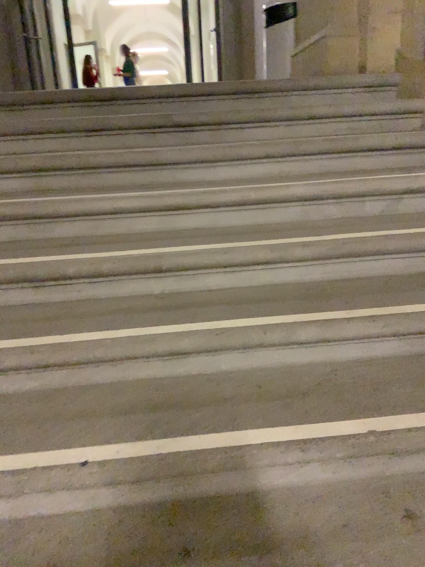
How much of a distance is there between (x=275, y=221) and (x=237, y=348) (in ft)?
2.06

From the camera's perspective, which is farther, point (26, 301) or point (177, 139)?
point (177, 139)

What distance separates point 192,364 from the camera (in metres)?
1.37

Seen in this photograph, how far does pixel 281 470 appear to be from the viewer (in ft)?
3.75

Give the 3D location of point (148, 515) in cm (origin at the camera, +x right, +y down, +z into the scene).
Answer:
(-15, 53, 110)

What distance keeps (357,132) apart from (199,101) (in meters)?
0.82

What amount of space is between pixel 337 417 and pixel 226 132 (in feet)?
5.12

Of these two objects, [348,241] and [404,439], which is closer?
[404,439]

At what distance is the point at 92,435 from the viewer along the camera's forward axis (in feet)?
3.76

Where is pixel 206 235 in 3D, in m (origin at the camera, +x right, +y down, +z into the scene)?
(-0.02, -0.18, 1.75)

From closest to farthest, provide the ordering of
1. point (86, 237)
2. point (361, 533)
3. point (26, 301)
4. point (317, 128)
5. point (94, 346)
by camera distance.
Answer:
point (361, 533) → point (94, 346) → point (26, 301) → point (86, 237) → point (317, 128)

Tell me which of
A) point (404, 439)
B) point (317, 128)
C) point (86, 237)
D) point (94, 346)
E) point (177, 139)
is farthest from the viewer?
point (317, 128)

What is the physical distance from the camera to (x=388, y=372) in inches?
53.0

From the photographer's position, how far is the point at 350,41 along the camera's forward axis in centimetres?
270

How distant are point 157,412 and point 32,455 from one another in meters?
0.31

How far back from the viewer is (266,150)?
7.26 ft

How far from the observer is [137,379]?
4.46 feet

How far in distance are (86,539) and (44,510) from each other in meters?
0.14

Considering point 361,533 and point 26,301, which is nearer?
point 361,533

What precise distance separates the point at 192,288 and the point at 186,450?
64 centimetres

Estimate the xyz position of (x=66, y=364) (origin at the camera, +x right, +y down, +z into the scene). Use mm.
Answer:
(-407, 224, 1318)

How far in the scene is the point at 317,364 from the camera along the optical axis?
1.40m

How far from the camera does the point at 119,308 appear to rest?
152 centimetres
